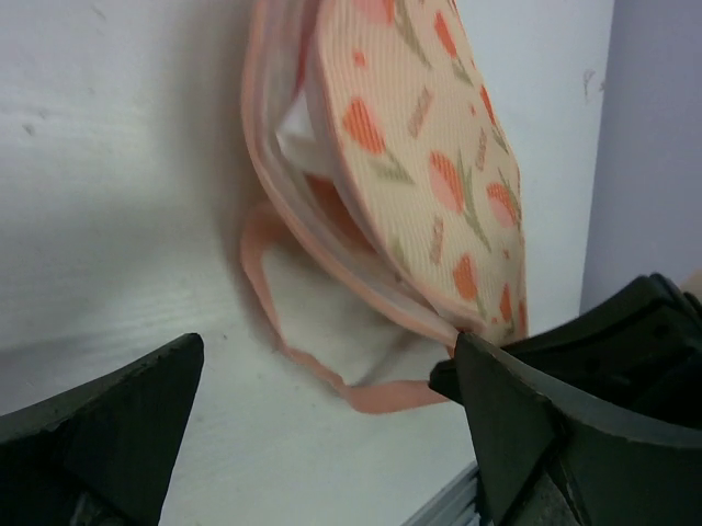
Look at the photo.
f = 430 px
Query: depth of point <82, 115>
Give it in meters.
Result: 0.152
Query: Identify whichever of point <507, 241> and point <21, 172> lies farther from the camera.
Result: point <507, 241>
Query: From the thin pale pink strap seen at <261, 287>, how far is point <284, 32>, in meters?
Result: 0.116
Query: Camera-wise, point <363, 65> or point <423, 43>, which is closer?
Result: point <363, 65>
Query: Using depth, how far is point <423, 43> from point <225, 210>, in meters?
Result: 0.117
